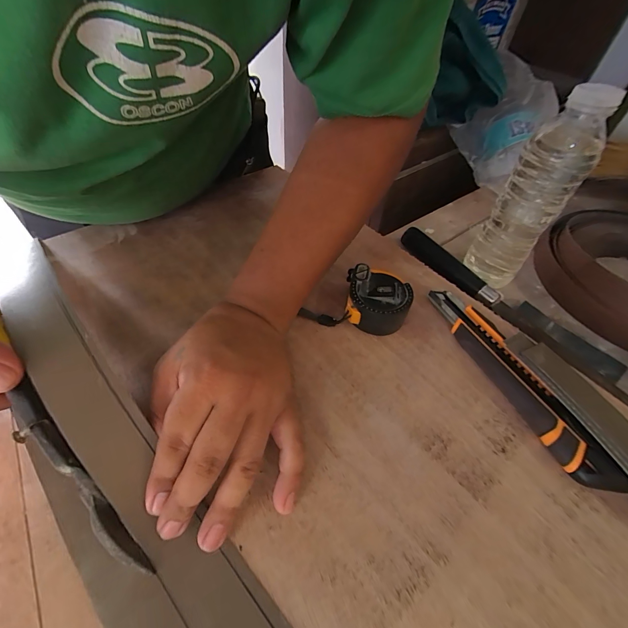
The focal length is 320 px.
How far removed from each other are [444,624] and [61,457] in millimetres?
232

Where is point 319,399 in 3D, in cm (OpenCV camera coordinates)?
(0.4, 6.8, 25.5)

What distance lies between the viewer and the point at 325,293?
327 millimetres

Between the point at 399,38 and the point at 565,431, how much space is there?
0.294 m

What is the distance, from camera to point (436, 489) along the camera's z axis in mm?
220

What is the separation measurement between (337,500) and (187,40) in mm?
288

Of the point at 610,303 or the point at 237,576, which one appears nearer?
the point at 237,576

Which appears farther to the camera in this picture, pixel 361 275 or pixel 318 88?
pixel 361 275

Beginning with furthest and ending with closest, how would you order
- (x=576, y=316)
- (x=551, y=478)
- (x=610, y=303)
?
(x=576, y=316), (x=610, y=303), (x=551, y=478)

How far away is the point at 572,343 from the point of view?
310 millimetres

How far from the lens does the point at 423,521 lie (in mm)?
208

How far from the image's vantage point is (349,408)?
0.252 metres

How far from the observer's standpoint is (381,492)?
217 millimetres

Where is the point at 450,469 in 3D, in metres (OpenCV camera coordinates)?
(0.097, 0.110, 0.228)

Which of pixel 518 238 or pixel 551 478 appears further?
pixel 518 238

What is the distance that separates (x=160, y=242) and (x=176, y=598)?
32.5 centimetres

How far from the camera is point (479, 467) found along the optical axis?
0.230 meters

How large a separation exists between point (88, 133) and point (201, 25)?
103 millimetres

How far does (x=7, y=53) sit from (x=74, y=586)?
28.1 cm

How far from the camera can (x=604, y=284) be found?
309 mm

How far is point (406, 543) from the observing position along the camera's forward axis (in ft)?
0.658

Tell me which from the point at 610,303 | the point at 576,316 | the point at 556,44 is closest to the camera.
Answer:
the point at 610,303

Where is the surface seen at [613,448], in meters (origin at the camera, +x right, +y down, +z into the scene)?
(0.203, 0.091, 0.219)
